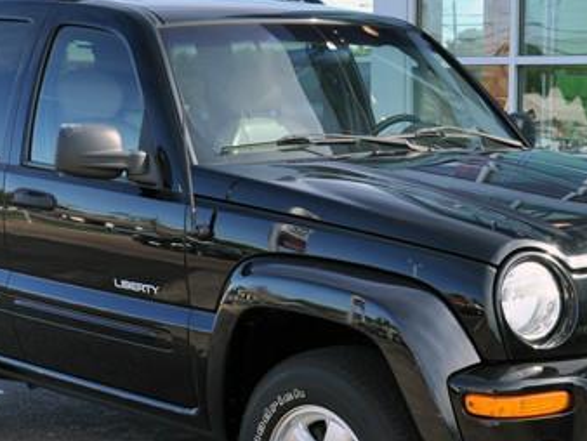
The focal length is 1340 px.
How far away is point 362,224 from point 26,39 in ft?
6.62

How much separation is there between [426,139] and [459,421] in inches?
66.1

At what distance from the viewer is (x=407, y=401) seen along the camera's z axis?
12.2 feet

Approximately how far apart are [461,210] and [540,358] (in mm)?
510

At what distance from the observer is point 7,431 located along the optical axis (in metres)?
6.24

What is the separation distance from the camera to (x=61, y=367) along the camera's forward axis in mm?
5092

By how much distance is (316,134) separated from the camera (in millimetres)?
4786

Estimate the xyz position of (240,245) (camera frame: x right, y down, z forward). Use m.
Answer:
(-0.17, 0.08, 4.26)

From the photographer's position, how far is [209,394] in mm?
4405

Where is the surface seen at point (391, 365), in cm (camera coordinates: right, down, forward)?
(27, 41, 373)

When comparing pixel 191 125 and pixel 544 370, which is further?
pixel 191 125

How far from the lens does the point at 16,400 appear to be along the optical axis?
22.5 feet

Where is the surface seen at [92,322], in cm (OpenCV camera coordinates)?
(-72, 37, 483)

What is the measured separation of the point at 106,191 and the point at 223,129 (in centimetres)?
48

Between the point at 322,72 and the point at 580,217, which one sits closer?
the point at 580,217

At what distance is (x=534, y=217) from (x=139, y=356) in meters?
1.53

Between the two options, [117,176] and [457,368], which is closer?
[457,368]

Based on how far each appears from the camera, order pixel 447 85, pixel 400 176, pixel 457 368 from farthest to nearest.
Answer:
pixel 447 85
pixel 400 176
pixel 457 368

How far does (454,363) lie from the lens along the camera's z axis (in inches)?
143

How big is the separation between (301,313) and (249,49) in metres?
1.28

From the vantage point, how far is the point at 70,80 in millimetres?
5097

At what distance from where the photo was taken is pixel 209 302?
14.4 feet

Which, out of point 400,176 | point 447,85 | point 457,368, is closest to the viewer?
point 457,368
